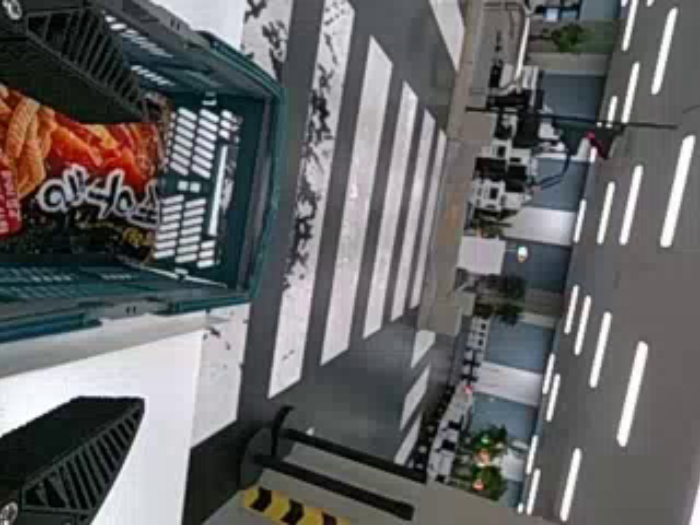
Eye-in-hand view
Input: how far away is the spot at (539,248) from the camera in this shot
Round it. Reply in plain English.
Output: From the viewpoint of this photo, the spot at (539,248) is 1422 cm away.
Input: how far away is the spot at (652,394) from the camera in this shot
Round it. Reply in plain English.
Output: From the viewpoint of this photo, the spot at (652,394) is 507 cm away.
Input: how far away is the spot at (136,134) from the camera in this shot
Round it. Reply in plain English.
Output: From the viewpoint of this photo, the spot at (136,134) is 40 cm away.
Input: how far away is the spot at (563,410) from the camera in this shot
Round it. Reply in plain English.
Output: From the viewpoint of this photo, the spot at (563,410) is 1002 cm away.
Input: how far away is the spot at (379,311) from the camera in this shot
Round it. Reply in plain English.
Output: From the viewpoint of this photo, the spot at (379,311) is 458 cm away.
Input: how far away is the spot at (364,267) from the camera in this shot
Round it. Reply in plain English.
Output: From the viewpoint of this photo, the spot at (364,267) is 388 cm away.
